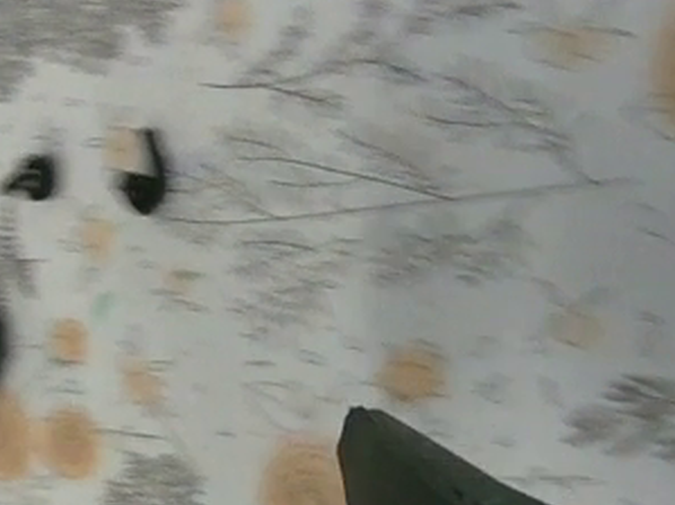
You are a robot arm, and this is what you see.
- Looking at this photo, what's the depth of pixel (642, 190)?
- Depth: 27.6 centimeters.
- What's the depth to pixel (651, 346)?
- Close to 27.4 centimeters.
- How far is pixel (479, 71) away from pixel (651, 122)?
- My estimate is 4.8 centimeters.
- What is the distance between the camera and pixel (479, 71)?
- Looks like 29.5 centimeters.
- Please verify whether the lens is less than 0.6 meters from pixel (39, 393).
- yes
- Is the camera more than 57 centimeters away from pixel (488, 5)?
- no
